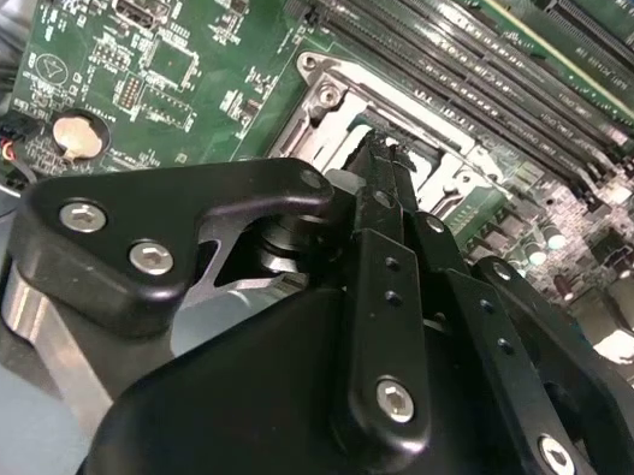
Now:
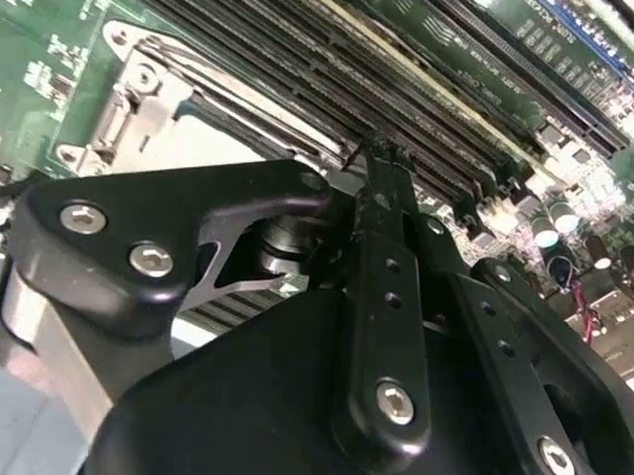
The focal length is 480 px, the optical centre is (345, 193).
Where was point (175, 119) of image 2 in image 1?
[348, 130]
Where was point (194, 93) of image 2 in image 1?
[367, 107]
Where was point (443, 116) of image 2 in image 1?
[566, 110]
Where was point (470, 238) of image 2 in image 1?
[589, 212]
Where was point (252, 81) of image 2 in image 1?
[413, 94]
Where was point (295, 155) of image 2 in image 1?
[442, 154]
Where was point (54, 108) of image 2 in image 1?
[240, 128]
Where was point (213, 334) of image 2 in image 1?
hidden
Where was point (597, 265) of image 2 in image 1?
out of view
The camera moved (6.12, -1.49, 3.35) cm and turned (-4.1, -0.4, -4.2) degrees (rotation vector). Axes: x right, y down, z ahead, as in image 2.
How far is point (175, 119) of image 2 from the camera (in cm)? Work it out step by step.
In image 1: (348, 130)
Lens distortion: small
Without the rotation = (348, 130) rotated by (4.1, 0.4, 4.2) degrees = (357, 95)
Shift in x = 357 - 175 = 182 px
Pixels from centre = 357 - 345 = 12 px
Depth = (focal length * move right - pixels from centre * move ahead) / shift = (480 * 6.12 - 12 * 3.35) / 182 = (2937.6 - 40.2) / 182 = 2897.4 / 182 = 15.9 cm
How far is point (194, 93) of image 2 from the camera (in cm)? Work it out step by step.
In image 1: (367, 107)
Lens distortion: small
Without the rotation = (367, 107) rotated by (4.1, 0.4, 4.2) degrees = (378, 73)
Shift in x = 378 - 194 = 184 px
Pixels from centre = 378 - 345 = 33 px
Depth = (focal length * move right - pixels from centre * move ahead) / shift = (480 * 6.12 - 33 * 3.35) / 184 = (2937.6 - 110.55) / 184 = 2827.05 / 184 = 15.4 cm
